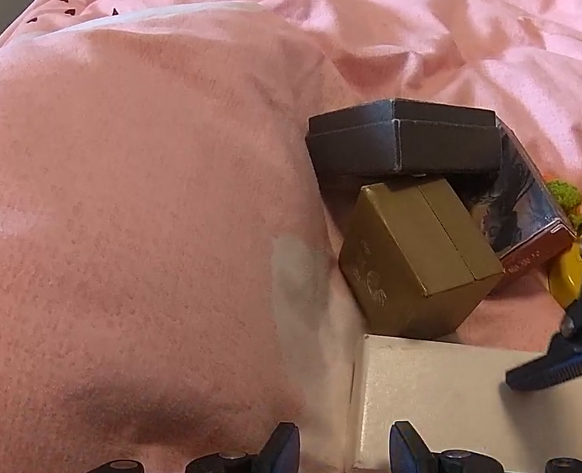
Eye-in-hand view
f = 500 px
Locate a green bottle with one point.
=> I can't tell, because I don't see any green bottle.
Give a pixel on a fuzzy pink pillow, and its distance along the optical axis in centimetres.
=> (63, 245), 11.5cm
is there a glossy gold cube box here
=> Yep
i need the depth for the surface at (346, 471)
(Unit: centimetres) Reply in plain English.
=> Roughly 17.2cm.
